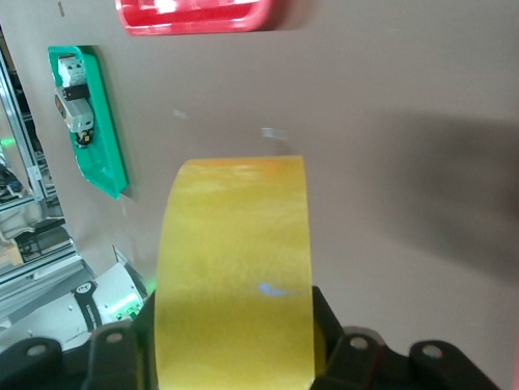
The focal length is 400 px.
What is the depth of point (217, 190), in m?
0.140
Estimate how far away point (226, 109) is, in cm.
50.7
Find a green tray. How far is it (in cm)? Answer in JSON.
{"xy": [112, 177], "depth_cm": 87.8}
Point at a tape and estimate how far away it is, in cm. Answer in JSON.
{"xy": [234, 317], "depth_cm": 11.7}
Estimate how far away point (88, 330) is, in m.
0.995
